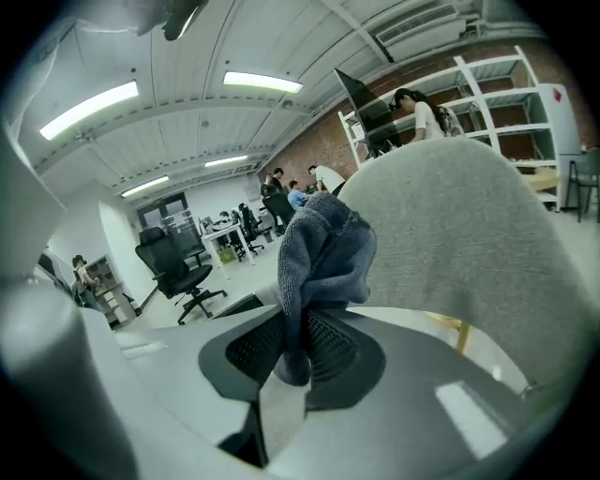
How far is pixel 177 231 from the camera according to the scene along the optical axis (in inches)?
169.14

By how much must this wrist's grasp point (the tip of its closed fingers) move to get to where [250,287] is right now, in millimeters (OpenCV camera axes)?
(-577, 595, 1575)

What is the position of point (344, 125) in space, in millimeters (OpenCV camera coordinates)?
(787, -1845, 1955)

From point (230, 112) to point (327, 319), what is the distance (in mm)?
3459

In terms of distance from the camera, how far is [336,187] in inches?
109.63

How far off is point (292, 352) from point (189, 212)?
6.00 m

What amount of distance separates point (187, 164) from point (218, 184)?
79.50 inches

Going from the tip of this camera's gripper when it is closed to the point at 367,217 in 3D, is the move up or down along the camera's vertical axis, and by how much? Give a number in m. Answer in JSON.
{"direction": "up", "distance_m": 0.085}

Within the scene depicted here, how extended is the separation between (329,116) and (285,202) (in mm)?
2381

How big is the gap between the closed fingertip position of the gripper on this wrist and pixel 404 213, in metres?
0.20

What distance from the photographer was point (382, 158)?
0.20 metres

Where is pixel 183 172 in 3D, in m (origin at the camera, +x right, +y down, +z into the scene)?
(-3.563, -1.966, 3.530)

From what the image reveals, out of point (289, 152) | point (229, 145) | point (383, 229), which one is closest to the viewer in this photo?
point (383, 229)

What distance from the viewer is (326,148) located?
3083 millimetres

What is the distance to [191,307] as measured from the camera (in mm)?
1311

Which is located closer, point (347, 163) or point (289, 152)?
point (347, 163)

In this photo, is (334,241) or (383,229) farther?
(383,229)

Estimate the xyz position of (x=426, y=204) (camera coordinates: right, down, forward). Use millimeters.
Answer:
(177, -43, 154)

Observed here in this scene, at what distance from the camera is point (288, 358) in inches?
3.66

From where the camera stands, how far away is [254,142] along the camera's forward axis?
380.2cm

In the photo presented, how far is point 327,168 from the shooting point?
2.82 m

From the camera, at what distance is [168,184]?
3.37 meters

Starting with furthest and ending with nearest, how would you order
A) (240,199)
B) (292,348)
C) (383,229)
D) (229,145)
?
(240,199) → (229,145) → (383,229) → (292,348)

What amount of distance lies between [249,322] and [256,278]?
6.374 ft

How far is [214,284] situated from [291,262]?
2.58 m

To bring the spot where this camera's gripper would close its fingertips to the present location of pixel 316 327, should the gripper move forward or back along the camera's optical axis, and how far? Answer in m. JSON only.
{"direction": "back", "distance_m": 0.022}

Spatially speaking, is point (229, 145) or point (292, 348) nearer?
point (292, 348)
